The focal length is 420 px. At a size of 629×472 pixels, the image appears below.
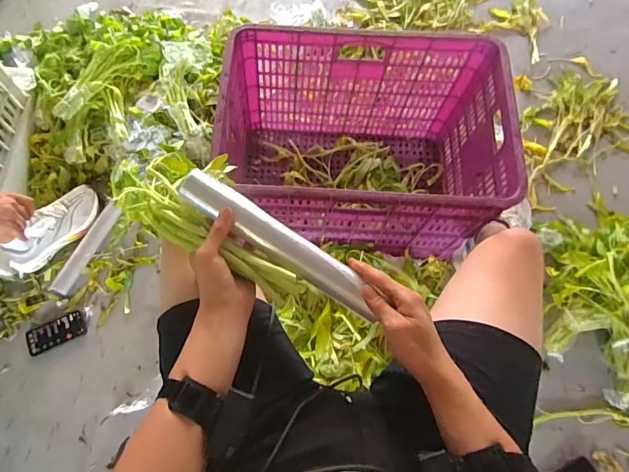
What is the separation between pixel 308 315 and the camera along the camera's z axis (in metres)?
0.977

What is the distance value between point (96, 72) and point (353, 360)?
1077 millimetres

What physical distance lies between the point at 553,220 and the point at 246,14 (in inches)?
46.16

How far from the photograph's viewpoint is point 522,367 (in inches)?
22.12

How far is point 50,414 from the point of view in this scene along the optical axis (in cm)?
96.0

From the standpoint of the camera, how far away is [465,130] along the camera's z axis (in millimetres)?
1114

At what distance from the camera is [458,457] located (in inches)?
17.34

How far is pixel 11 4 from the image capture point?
54.91 inches

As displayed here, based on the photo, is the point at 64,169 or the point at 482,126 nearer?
the point at 482,126

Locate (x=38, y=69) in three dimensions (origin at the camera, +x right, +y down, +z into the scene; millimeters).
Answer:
(-808, -485, 1165)

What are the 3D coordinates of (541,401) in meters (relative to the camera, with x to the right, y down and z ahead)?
(0.562, 0.415, 1.093)

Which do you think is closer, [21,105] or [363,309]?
[363,309]

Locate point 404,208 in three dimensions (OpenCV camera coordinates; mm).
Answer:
(182, -56, 882)

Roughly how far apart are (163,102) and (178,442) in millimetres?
1060

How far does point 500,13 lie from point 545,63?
0.233 m

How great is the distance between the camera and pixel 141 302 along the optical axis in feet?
3.545

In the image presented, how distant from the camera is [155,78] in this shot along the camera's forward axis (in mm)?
1247

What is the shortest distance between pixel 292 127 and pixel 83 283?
74.4cm

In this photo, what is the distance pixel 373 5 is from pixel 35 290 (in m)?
1.406

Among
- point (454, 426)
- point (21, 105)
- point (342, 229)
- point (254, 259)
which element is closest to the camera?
point (454, 426)

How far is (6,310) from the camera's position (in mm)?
1054

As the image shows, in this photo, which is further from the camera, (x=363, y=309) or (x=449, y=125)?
(x=449, y=125)

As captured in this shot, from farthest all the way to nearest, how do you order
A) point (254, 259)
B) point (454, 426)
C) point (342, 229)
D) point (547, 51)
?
point (547, 51) > point (342, 229) > point (254, 259) > point (454, 426)
